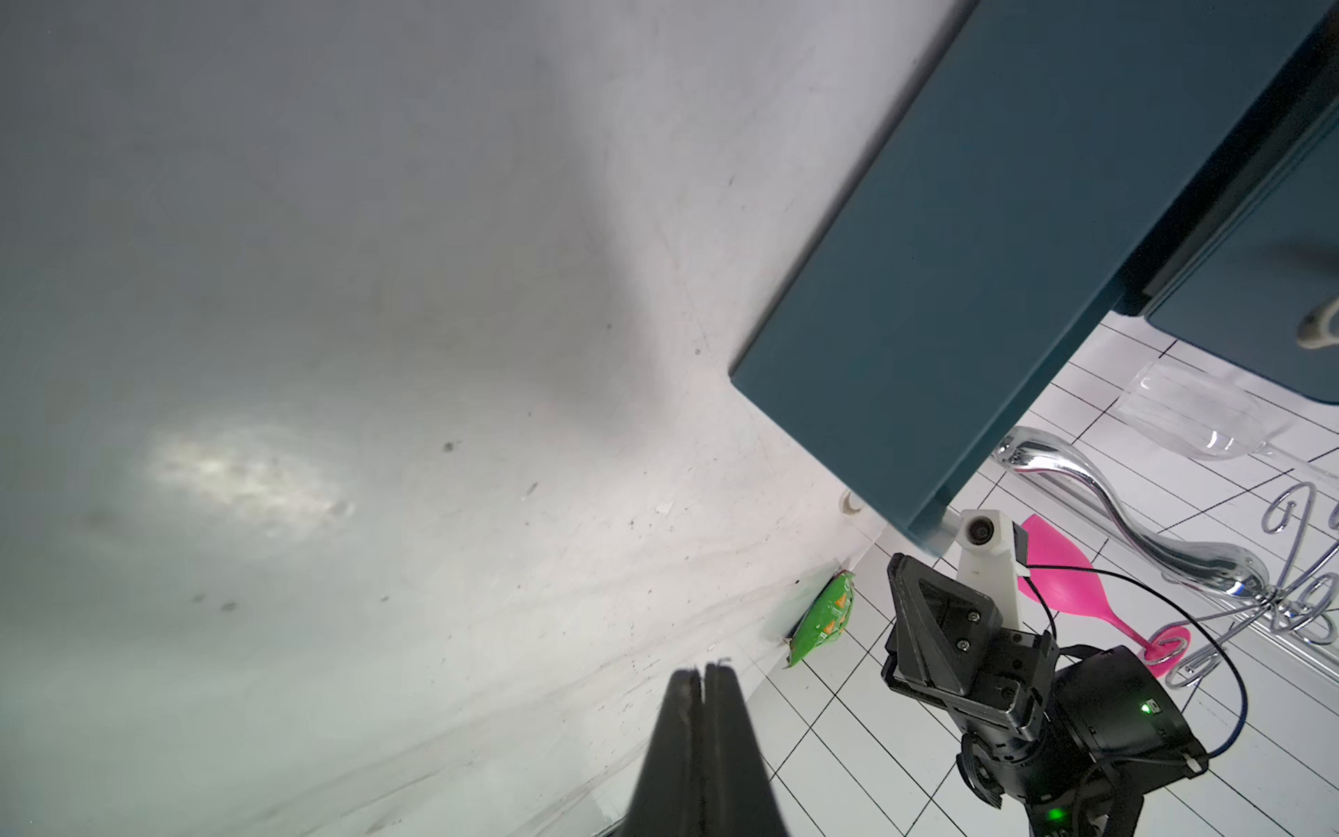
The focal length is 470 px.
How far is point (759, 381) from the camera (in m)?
0.133
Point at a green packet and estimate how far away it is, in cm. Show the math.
Location: (820, 626)
Endpoints: (792, 666), (853, 581)
Apparent size = sqrt((853 - 792)^2 + (666 - 581)^2) = 105 px
True size: about 13.3 cm
Depth = focal length * true size / apparent size = 470 * 13.3 / 105 = 59.5 cm
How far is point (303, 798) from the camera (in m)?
0.108
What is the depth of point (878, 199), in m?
0.123
